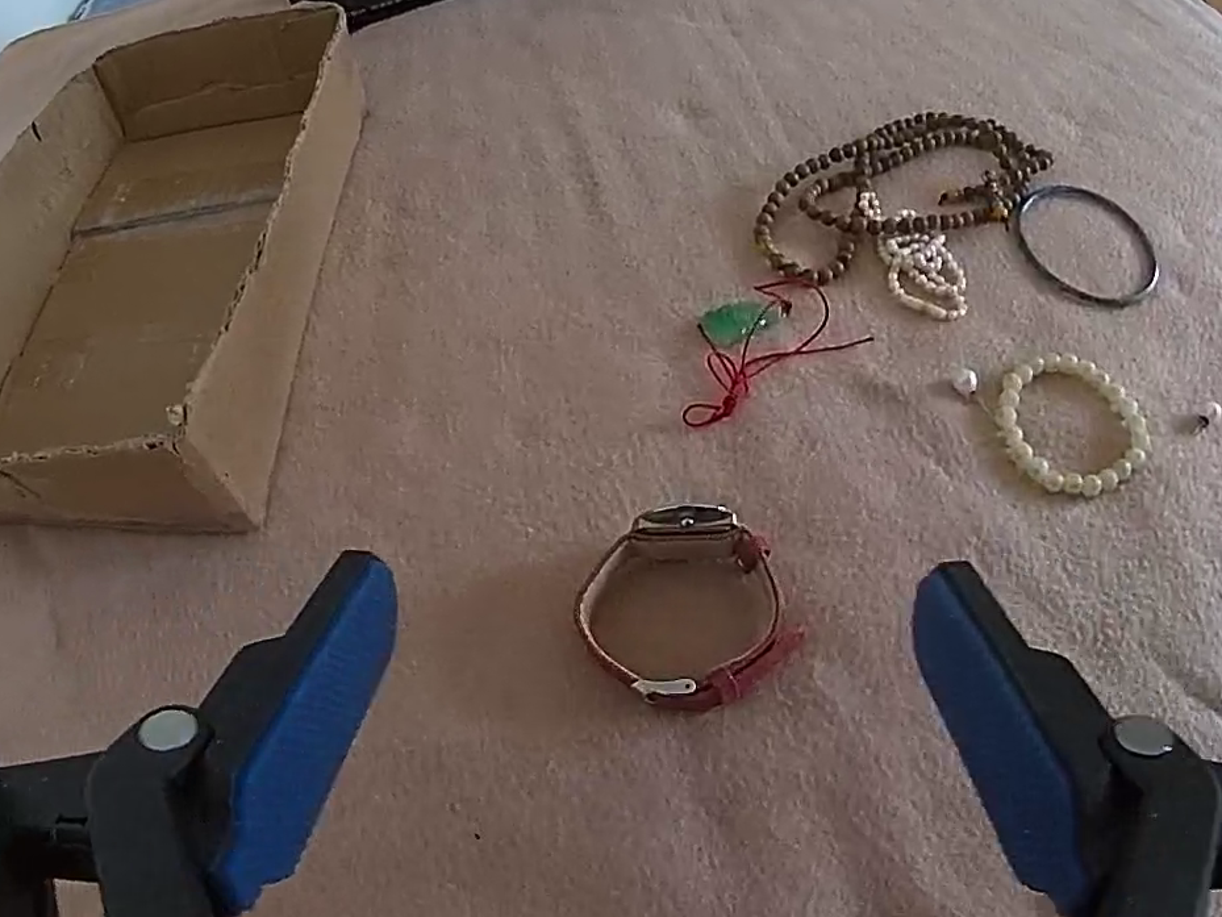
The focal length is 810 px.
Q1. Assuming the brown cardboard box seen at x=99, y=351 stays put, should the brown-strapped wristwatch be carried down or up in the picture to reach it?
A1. Up

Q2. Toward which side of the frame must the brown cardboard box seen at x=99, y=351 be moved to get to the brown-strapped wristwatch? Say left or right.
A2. Right

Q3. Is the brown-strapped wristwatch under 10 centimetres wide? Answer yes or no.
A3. Yes

